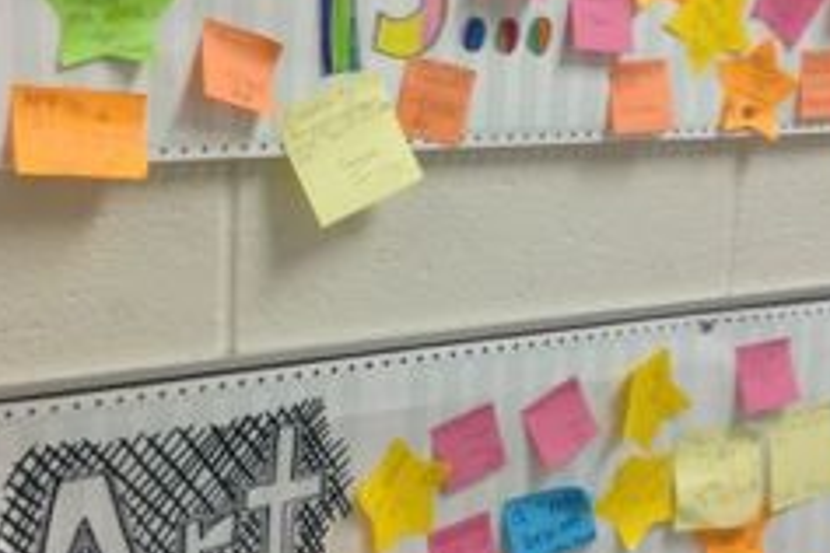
> What's the depth of the star-shaped sticky note near (106, 8) in this frame in m? Roughly is fine. Leave out the unit.
1.2
> Before the grasp: does the yellow sticky note near (348, 148) fit within a 0.1 metres grip aperture?
yes
